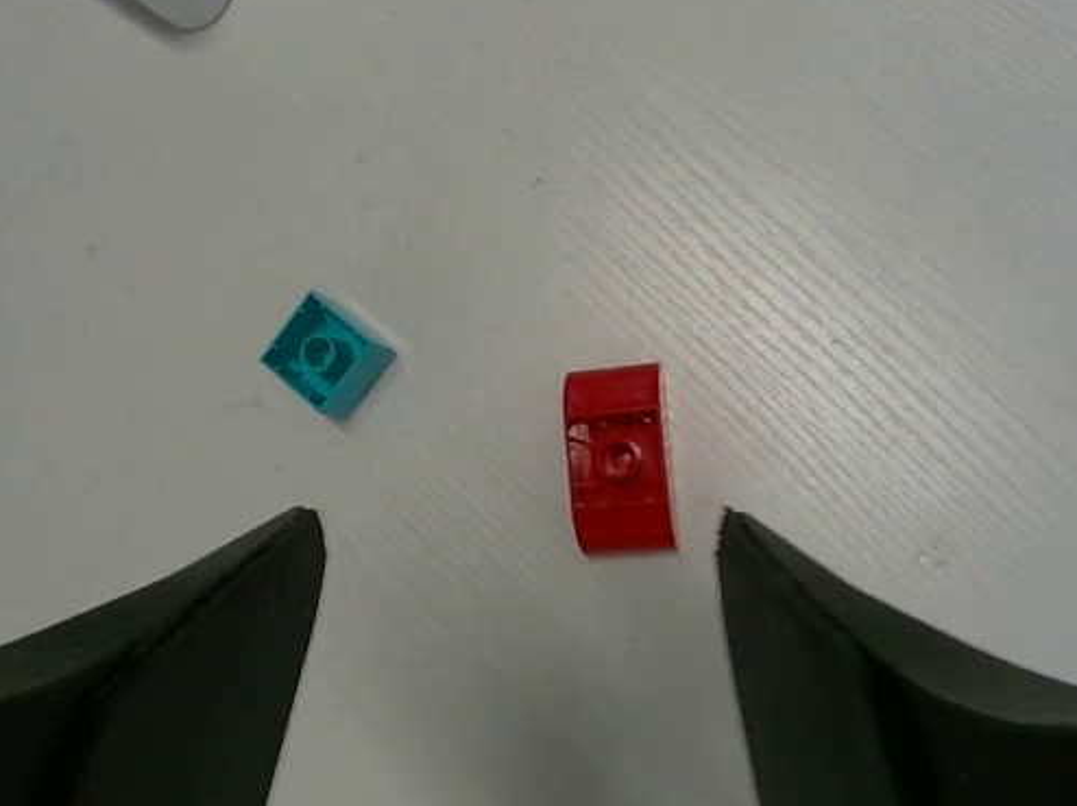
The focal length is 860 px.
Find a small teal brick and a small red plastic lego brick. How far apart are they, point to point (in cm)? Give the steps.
Small teal brick: pixel (323, 353), depth ≈ 30.6 cm
Small red plastic lego brick: pixel (613, 423), depth ≈ 27.9 cm
Offset in the image plane ≈ 10.5 cm
Depth offset = 30.6 − 27.9 = 2.7 cm
Straight-line distance = √(offset in the image plane² + depth offset²) = √(10.5² + 2.7²) = 10.8 cm
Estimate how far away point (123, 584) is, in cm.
33.7
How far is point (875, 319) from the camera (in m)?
0.279
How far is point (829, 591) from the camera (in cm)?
10.7
